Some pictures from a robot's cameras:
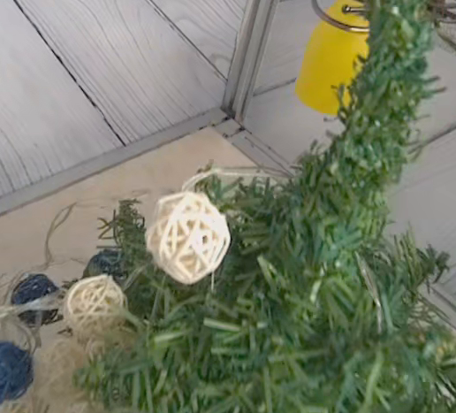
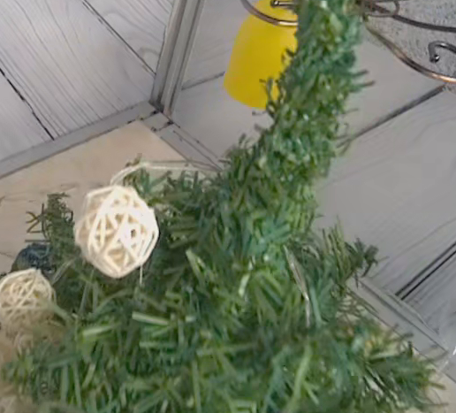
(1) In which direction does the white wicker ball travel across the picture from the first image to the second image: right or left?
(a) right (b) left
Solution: b
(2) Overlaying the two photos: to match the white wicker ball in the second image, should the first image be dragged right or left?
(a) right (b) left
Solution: b
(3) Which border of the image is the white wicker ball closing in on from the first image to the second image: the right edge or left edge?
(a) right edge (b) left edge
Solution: b
